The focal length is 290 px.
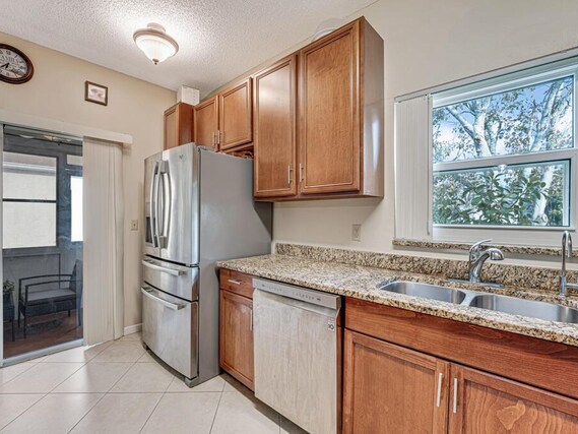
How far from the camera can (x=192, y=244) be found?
79.5 inches

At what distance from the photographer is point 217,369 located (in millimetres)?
2167

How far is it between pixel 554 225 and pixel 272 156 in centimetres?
167

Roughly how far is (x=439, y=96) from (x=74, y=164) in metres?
3.02

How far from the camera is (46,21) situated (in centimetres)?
214

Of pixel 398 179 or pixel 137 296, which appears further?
pixel 137 296

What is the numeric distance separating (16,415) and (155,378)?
0.76 meters

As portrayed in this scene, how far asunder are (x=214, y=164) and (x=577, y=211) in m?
2.06

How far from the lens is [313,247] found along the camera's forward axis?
232 centimetres

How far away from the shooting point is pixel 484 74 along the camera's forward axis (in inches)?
60.5

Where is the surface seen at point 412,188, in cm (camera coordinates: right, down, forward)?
(78, -18, 181)

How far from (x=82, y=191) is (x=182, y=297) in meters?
1.50

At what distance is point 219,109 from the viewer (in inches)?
105

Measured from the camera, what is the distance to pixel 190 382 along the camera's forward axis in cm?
203

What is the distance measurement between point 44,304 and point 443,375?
316 centimetres

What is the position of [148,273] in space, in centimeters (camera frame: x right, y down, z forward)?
(-119, 49, 249)

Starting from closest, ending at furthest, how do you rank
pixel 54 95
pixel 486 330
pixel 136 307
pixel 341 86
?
pixel 486 330
pixel 341 86
pixel 54 95
pixel 136 307

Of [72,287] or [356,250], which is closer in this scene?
[356,250]

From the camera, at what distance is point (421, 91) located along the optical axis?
1.76m

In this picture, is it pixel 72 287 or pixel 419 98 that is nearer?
pixel 419 98

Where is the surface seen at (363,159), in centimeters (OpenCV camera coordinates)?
(43, -34, 170)

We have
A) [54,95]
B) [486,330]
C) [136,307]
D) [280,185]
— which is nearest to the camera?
[486,330]

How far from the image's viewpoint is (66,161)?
2.64m
